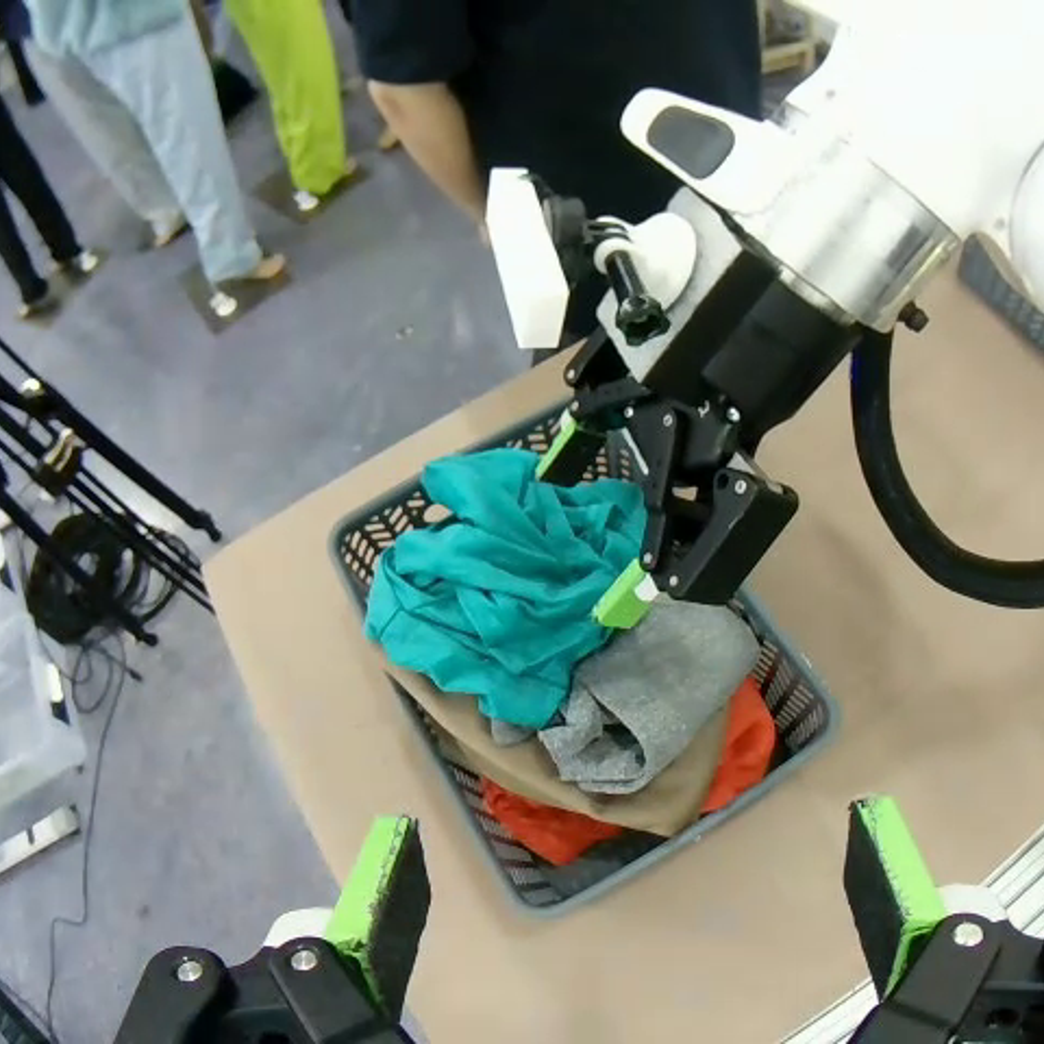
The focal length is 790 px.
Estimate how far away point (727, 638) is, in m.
0.462
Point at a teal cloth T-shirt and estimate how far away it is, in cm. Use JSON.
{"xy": [481, 599], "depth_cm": 39.9}
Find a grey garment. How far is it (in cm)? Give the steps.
Location: (640, 697)
Endpoints: (602, 650), (690, 738)
Apparent size = √((690 - 602)² + (738 - 650)²) = 124 px
Real size ≈ 6.9 cm
Depth = focal length · real size / apparent size = 790 · 6.9 / 124 = 44.0 cm
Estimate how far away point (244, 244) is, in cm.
191.1
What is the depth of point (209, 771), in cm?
143.1
